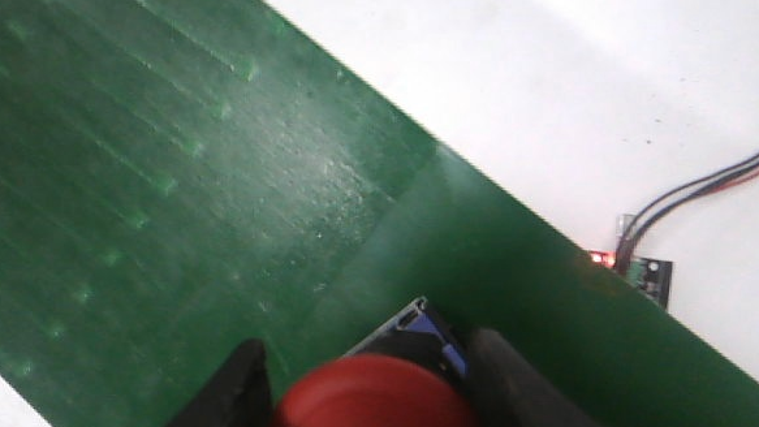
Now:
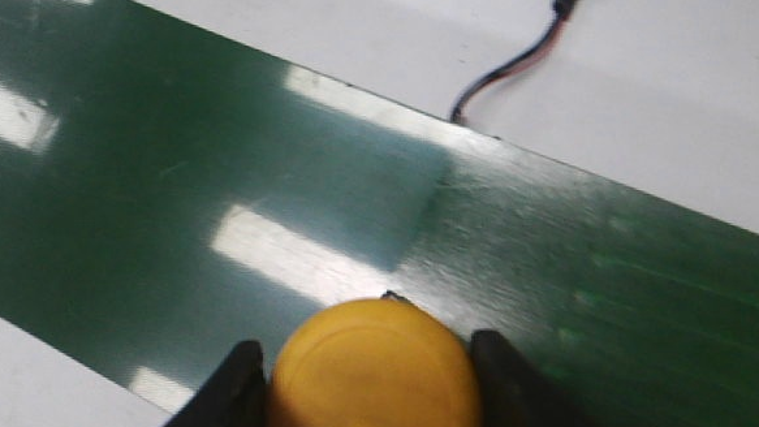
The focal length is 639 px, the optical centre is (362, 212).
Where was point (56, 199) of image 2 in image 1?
[90, 242]
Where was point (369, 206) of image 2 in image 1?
hidden
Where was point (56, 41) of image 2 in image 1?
[123, 7]
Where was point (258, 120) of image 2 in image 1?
[385, 216]
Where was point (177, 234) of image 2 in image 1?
hidden
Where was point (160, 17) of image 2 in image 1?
[277, 18]
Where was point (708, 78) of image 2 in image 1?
out of view
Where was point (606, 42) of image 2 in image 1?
out of view
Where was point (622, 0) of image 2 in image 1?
out of view
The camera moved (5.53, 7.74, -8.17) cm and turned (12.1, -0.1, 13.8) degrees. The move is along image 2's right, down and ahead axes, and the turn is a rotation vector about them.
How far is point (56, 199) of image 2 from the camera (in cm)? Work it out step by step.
Same point in image 1: (90, 242)
Lens distortion: small
With the camera's turn undone = (90, 242) rotated by (-12.1, 0.1, -13.8) degrees = (112, 447)
Parallax in y = 447 - 199 = 248 px
Pixels from centre = 447 - 212 = 235 px
Depth = (focal length * move down - pixels from centre * move ahead) / parallax = (639 * 7.74 - 235 * (-8.17)) / 248 = (4945.86 - (-1919.95)) / 248 = 6865.81 / 248 = 27.7 cm
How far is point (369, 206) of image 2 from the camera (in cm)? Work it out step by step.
Same point in image 1: hidden, so can't triangulate
Depth: about 25.1 cm
